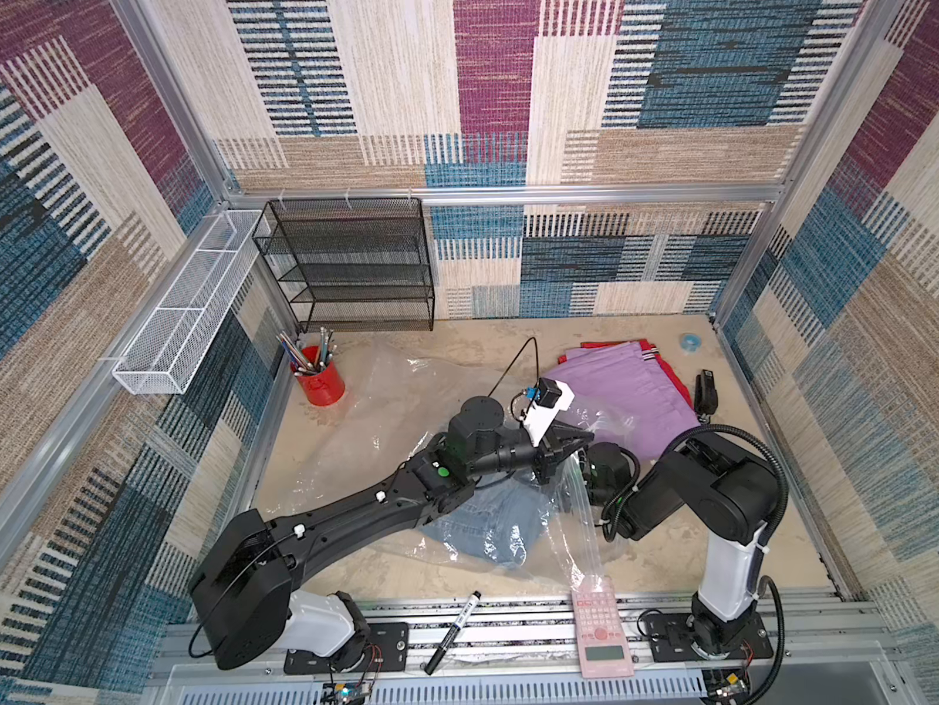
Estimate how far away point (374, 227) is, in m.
1.05
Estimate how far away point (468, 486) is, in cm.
58.4
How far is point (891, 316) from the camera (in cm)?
72.9
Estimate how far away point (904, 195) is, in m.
0.70
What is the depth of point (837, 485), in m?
0.86
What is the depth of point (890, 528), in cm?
74.7
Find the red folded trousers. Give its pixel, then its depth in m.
(647, 348), 1.100 m
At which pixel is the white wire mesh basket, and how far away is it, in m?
(169, 348), 0.725 m
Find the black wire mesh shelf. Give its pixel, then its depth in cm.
(348, 264), 111.8 cm
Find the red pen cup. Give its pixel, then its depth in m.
(323, 386), 1.015 m
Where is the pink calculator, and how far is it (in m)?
(604, 646), 0.742 m
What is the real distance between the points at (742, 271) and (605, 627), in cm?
88.3
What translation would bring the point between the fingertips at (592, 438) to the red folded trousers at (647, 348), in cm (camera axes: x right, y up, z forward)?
23.2, 15.5, 42.2
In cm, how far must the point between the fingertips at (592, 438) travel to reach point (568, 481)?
8.0
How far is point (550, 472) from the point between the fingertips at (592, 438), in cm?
9.8
